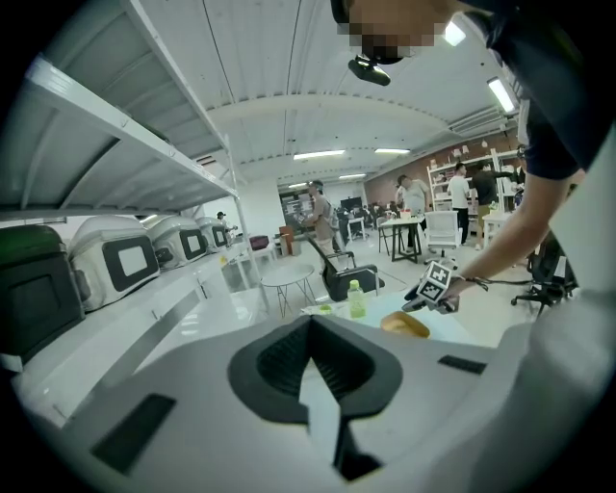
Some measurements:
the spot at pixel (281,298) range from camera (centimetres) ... 217.2
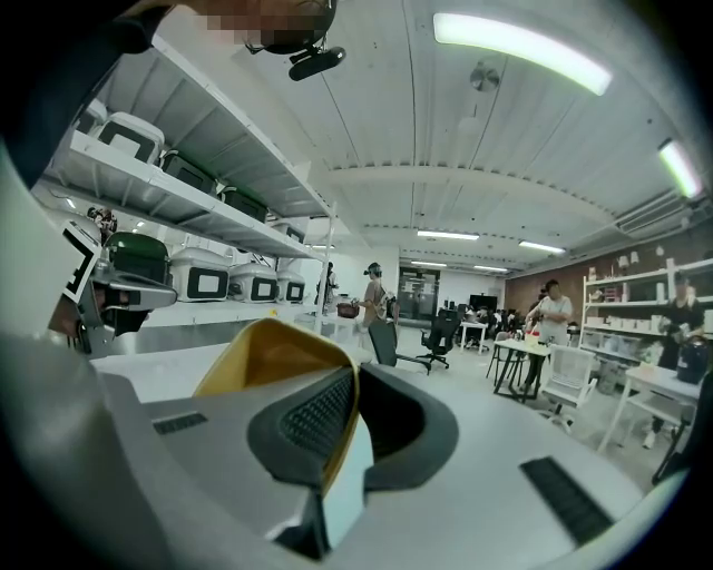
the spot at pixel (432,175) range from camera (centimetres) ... 177.8
